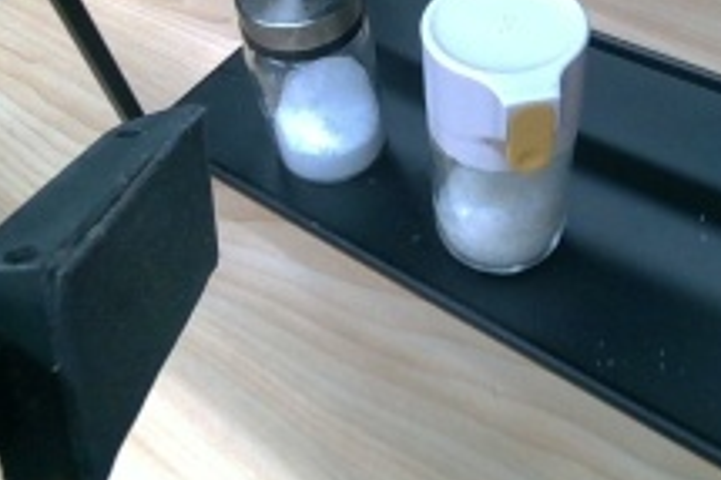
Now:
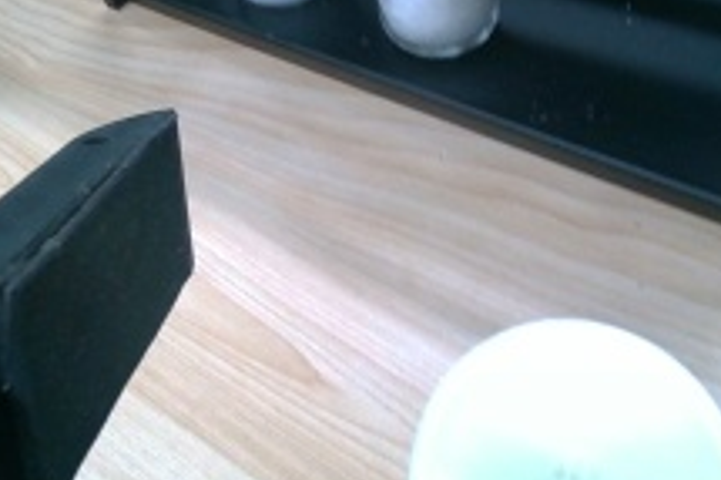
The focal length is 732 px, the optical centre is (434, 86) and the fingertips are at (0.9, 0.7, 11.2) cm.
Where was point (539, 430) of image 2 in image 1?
out of view
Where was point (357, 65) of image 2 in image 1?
[408, 275]
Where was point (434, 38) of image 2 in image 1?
[495, 259]
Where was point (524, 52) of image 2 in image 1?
[589, 268]
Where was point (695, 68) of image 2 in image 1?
out of view
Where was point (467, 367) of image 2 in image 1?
out of view
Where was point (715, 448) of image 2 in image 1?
out of view
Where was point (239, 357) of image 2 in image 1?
out of view
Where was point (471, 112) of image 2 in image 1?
[531, 351]
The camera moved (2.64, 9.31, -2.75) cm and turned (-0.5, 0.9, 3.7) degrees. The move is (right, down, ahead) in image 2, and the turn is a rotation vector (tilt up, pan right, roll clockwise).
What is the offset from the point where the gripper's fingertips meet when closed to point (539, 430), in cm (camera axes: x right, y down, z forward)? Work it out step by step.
Match in image 1: out of view, so can't triangulate
Depth by eye ≈ 13.3 cm
Right of the camera = (x - centre x) * depth / focal length = (539 - 434) * 13.3 / 732 = 1.9 cm
Down from the camera = (y - centre y) * depth / focal length = (430 - 86) * 13.3 / 732 = 6.3 cm
From the fingertips = (right, down, depth) - fingertips = (1.9, 6.3, 13.3) - (0.9, 0.7, 11.2) = (1.0, 5.6, 2.1) cm
Would closing now pinch that exact spot? no
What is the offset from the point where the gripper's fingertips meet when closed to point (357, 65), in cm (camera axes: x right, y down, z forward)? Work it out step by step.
Match in image 1: (408, 275)
Lens distortion: small
Corrected for the turn = (408, 275) rotated by (0.5, -0.9, -3.7) degrees = (409, 270)
Disparity in y = 270 - 65 = 205 px
Pixels from centre = 270 - 86 = 184 px
Depth = (focal length * move down - pixels from centre * move ahead) / disparity = (732 * 9.31 - 184 * (-2.75)) / 205 = (6814.92 - (-506)) / 205 = 7320.92 / 205 = 35.7 cm
Right of the camera = (x - centre x) * depth / focal length = (357 - 434) * 35.7 / 732 = -3.8 cm
Down from the camera = (y - centre y) * depth / focal length = (65 - 86) * 35.7 / 732 = -1.0 cm
From the fingertips = (right, down, depth) - fingertips = (-3.8, -1.0, 35.7) - (0.9, 0.7, 11.2) = (-4.7, -1.7, 24.5) cm
Would closing now pinch that exact spot? no
